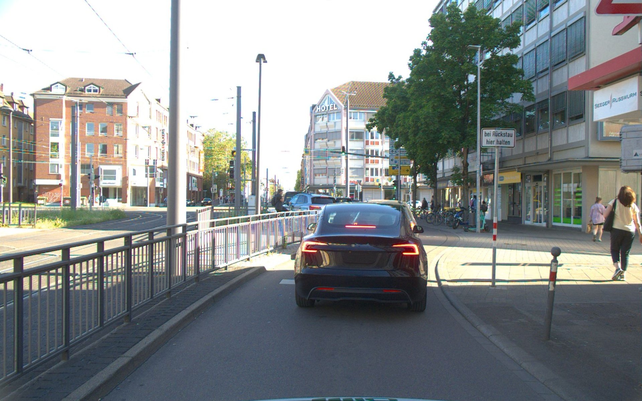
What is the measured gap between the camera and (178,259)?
771 centimetres

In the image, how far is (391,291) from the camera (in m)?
6.80

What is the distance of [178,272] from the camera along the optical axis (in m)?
7.76

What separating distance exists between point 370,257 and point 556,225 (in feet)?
81.7

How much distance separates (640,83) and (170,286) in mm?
7452

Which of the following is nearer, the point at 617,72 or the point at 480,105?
the point at 617,72

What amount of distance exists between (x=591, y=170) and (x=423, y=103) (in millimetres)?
8905

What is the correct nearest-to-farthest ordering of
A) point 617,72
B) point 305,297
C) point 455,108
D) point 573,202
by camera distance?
1. point 305,297
2. point 617,72
3. point 573,202
4. point 455,108

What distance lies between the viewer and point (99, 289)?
17.2 ft

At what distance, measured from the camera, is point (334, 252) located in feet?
22.5

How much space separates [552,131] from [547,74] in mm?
3112

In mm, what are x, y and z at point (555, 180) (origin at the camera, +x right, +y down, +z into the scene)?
(12446, -836, 29276)

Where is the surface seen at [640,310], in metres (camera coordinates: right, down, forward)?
(4.25, 1.46, 7.31)

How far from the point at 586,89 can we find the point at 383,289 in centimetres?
569

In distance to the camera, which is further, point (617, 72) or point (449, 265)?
point (449, 265)

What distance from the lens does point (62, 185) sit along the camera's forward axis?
7058 centimetres

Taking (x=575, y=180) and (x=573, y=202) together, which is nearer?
(x=573, y=202)

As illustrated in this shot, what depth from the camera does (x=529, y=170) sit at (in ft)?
99.7

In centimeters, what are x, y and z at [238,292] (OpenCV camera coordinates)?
(-139, 145, 858)

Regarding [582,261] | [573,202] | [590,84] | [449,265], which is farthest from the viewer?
[573,202]

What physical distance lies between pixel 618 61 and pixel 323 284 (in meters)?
5.58

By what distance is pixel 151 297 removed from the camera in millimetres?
6687

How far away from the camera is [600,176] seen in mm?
29401
